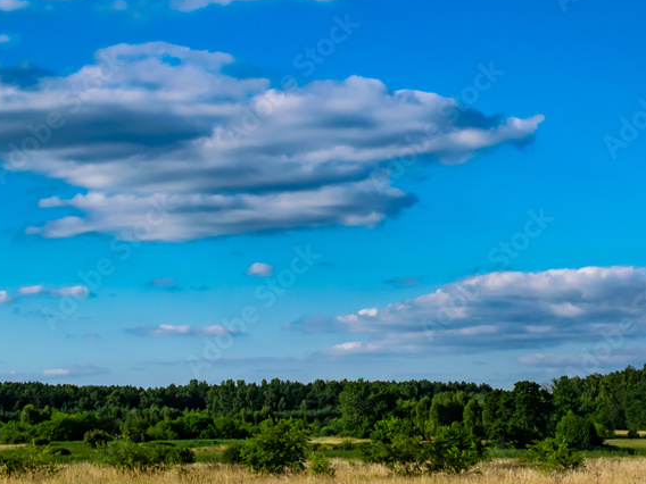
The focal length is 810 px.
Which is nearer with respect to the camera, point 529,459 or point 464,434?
point 464,434

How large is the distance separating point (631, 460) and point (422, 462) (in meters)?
15.3

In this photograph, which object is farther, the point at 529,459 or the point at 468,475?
the point at 529,459

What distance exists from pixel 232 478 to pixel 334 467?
7.10m

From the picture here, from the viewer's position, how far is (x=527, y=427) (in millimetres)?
72963

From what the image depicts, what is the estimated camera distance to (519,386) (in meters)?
75.4

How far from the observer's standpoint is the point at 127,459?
25865 millimetres

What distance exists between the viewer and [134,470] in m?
23.9

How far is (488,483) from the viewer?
1930 centimetres

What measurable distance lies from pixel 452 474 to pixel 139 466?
31.2 feet

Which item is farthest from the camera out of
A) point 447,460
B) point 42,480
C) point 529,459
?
point 529,459

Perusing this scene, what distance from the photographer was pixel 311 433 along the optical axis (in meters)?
27.8

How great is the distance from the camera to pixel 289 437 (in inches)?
1013

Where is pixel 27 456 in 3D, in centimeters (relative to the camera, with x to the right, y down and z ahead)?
(-867, 634, 2431)

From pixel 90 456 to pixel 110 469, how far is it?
83.6ft

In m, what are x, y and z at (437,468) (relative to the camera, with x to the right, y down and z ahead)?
(3.62, 7.20, 25.51)

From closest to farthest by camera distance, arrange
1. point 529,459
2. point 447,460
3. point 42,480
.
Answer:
point 42,480 < point 447,460 < point 529,459

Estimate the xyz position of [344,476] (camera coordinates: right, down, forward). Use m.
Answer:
(0.63, 6.90, 23.74)

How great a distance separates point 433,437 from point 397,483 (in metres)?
6.35

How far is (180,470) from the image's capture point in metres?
24.3

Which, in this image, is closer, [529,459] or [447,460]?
[447,460]

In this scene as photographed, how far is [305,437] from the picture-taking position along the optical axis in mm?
26408

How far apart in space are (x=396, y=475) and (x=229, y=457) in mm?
16294
